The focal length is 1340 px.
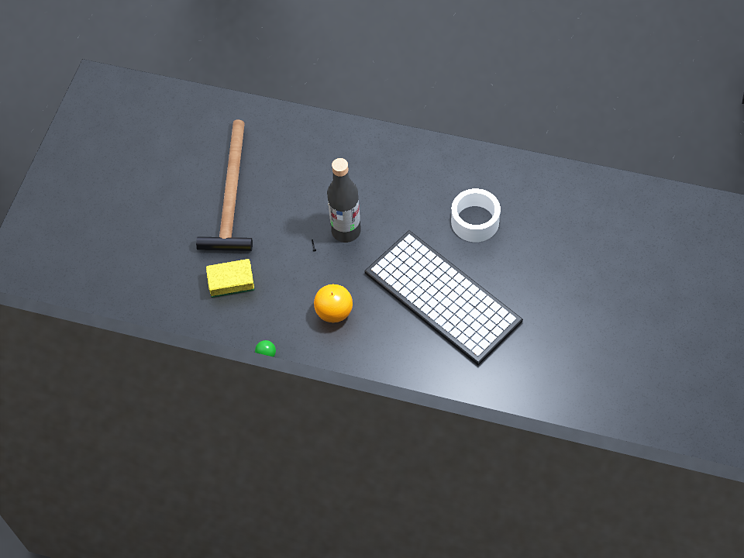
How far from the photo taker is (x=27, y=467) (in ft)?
8.97

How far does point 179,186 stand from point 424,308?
23.23 inches

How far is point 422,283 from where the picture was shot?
2.64m

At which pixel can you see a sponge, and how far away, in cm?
[230, 278], 264.0 cm

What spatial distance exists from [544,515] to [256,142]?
42.65 inches

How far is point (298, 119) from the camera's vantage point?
2.87m

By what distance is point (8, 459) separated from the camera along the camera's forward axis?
2.72 metres

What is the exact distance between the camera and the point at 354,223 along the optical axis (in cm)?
266.4

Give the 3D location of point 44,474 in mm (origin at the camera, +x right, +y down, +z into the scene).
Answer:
(-669, 400, 2742)

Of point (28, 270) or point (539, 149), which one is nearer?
point (28, 270)

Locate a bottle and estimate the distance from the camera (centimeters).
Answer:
[343, 204], 259.1 centimeters

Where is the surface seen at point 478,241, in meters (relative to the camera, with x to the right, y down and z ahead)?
(0.214, -0.076, 2.699)

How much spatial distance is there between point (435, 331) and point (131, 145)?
2.570 feet

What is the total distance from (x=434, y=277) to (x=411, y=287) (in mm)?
52

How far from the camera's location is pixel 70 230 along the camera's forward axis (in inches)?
108.20

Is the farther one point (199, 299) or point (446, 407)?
point (199, 299)

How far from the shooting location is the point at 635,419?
249.6cm

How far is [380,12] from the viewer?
417.6 cm

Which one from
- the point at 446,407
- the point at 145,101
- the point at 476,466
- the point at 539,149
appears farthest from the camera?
the point at 539,149
